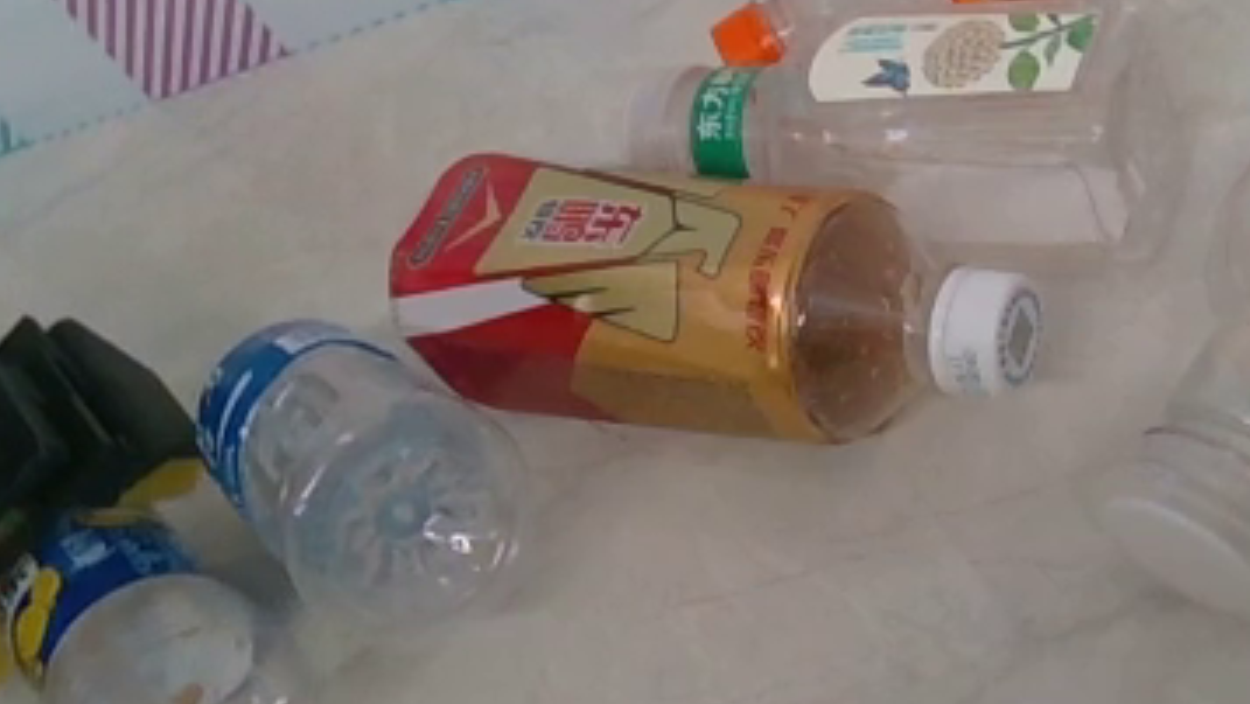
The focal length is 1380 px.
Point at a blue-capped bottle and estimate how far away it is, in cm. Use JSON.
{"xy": [383, 492], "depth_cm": 34.5}
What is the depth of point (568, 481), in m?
0.406
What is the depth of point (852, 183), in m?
0.369
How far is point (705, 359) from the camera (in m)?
0.340
